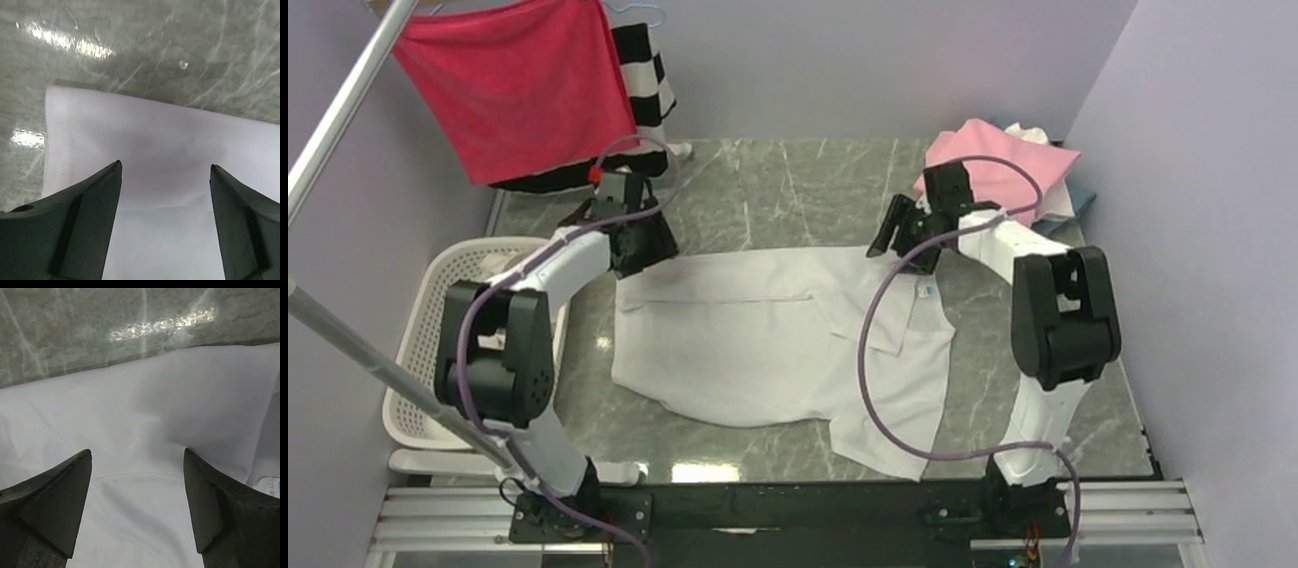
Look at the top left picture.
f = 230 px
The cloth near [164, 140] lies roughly 5.6 cm from the fingertips.
